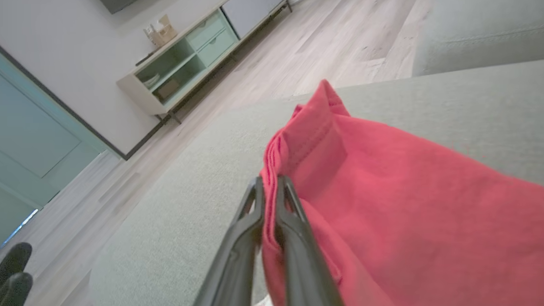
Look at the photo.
viewer distance to point <396, 33>:
1.2 metres.
point <40, 219> depth:
2.2 metres.
point <159, 295> compared to point <21, 30>, nearer:
Point <159, 295>.
distance from point <396, 33> to point <40, 219>:
3.3 metres.
estimated depth of point <389, 64>:
1.1 metres.
point <159, 295> ↔ point <270, 50> distance:
2.2 metres.
point <498, 40> camera depth:
0.4 metres.
